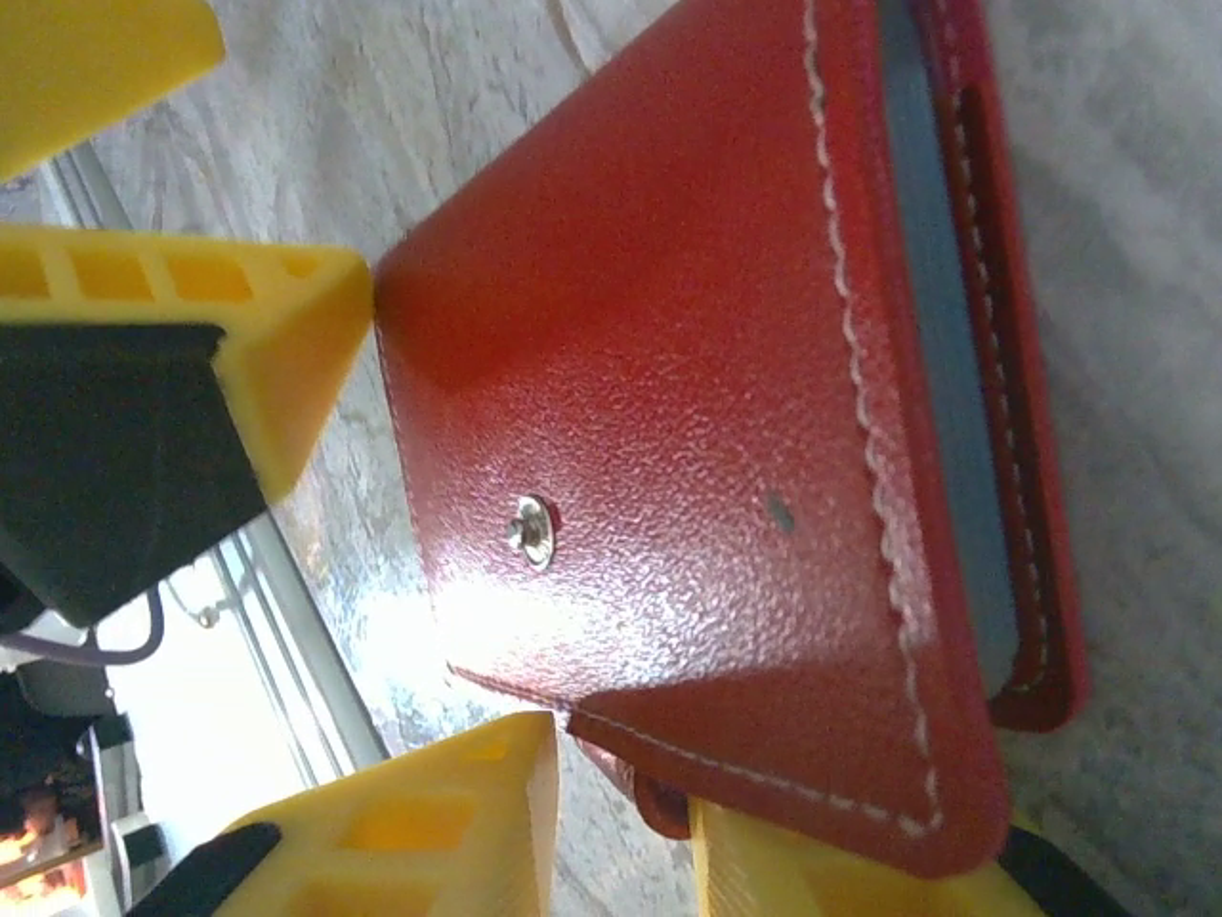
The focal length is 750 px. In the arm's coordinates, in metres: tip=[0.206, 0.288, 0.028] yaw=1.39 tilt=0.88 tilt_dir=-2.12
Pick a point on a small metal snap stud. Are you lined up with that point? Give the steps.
Small metal snap stud: pixel (533, 528)
Spot straight below the gripper: (622, 741)
Gap right in the image ~ -0.009 m
Gap up in the image ~ 0.028 m
Image right, in the arm's axes = (cos(yaw), sin(yaw)) = (cos(1.39), sin(1.39)) = (0.180, 0.984)
Image up, in the arm's axes = (-sin(yaw), cos(yaw)) = (-0.984, 0.180)
Move = gap right * image right + gap up * image up = -0.009 * (0.180, 0.984) + 0.028 * (-0.984, 0.180) = (-0.029, -0.004) m
Target = tip + move = (0.206, 0.288) + (-0.029, -0.004) = (0.177, 0.284) m
Length of the move = sqrt((-0.029)**2 + (-0.004)**2) = 0.029 m
Lined up (within 0.02 m)? 0.029 >= 0.02, so no
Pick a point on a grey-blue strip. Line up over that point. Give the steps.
Grey-blue strip: pixel (930, 289)
Spot straight below the gripper: (622, 741)
Gap right in the image ~ 0.037 m
Gap up in the image ~ 0.054 m
Image right, in the arm's axes = (cos(yaw), sin(yaw)) = (cos(1.39), sin(1.39)) = (0.180, 0.984)
Image up, in the arm's axes = (-sin(yaw), cos(yaw)) = (-0.984, 0.180)
Move = gap right * image right + gap up * image up = 0.037 * (0.180, 0.984) + 0.054 * (-0.984, 0.180) = (-0.046, 0.046) m
Target = tip + move = (0.206, 0.288) + (-0.046, 0.046) = (0.160, 0.334) m
Length of the move = sqrt((-0.046)**2 + 0.046**2) = 0.065 m
Already lined up (within 0.02 m)? 0.065 >= 0.02, so no
